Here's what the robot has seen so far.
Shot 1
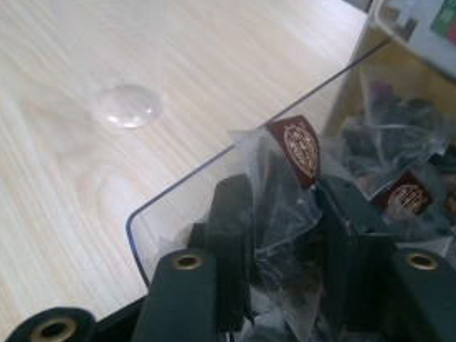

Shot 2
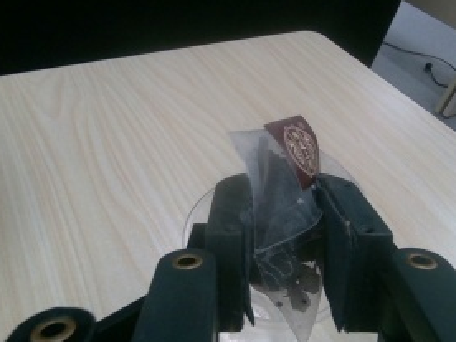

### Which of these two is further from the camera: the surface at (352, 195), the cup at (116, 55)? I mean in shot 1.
The cup at (116, 55)

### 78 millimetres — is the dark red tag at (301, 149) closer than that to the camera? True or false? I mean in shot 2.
False

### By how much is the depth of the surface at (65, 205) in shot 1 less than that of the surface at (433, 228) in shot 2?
72 millimetres

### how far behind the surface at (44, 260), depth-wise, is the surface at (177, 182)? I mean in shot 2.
~53 millimetres

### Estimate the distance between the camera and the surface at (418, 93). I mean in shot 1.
~164 millimetres

